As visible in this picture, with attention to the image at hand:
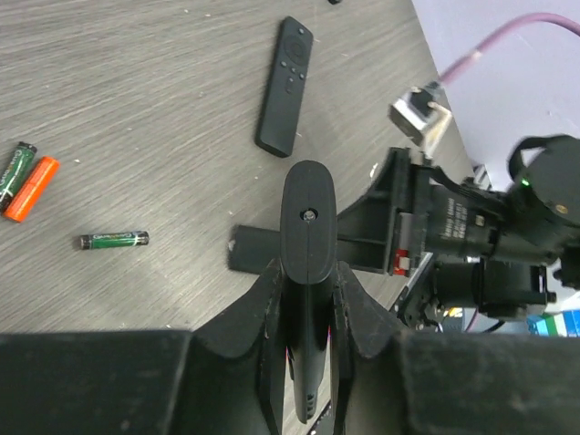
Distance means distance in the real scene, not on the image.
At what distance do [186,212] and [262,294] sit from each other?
227 mm

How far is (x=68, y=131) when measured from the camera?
26.8 cm

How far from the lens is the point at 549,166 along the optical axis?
0.225m

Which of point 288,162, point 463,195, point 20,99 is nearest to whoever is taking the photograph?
point 20,99

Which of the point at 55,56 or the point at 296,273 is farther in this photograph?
the point at 55,56

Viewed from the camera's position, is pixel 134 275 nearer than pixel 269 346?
No

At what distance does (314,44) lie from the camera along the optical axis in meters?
0.447

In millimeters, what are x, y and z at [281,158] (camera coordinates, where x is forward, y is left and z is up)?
(392, 8, 59)

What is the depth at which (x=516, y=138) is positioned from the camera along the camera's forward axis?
664 millimetres

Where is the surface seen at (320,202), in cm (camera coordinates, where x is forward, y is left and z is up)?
(10.3, -0.8, 0.4)

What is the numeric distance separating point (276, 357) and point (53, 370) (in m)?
0.063

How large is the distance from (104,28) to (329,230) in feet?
0.910

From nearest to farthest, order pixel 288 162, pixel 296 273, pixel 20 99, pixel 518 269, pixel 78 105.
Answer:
pixel 296 273, pixel 20 99, pixel 78 105, pixel 288 162, pixel 518 269

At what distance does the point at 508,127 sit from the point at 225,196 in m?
0.555

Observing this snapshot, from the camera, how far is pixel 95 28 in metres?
0.288

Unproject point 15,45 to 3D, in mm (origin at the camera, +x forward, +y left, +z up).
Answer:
(254, 171, 107)

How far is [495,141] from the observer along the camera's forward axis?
0.686 meters

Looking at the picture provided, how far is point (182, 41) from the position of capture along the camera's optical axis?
1.097ft

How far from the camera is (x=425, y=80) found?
625mm

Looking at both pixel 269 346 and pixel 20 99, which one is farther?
pixel 20 99

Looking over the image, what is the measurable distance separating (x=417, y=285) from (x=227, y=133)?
32.2 centimetres

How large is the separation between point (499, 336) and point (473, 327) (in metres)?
0.654

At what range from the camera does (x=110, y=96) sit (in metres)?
0.289
